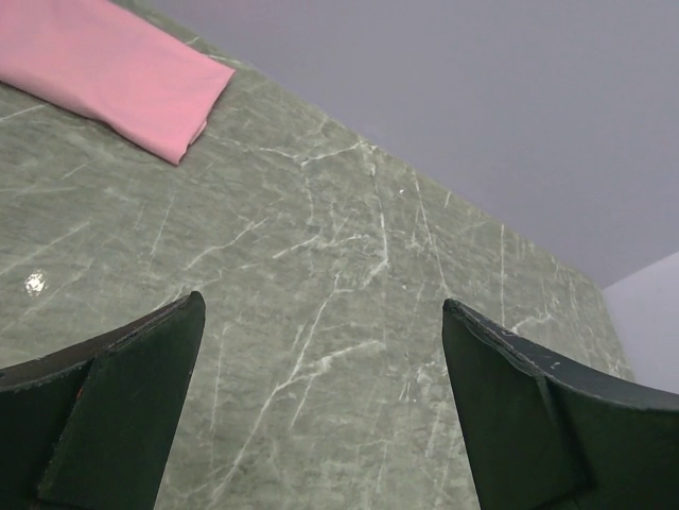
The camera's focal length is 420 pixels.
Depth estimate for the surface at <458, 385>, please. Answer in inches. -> It's about 5.1 inches away.
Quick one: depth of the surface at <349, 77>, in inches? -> The surface at <349, 77> sits about 26.1 inches away.
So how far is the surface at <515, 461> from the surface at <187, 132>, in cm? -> 47.7 centimetres
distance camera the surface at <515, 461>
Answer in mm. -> Around 88 millimetres.
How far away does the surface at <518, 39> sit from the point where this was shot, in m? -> The camera is 0.603 metres from the surface at <518, 39>.
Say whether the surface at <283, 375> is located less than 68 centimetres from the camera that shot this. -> Yep.
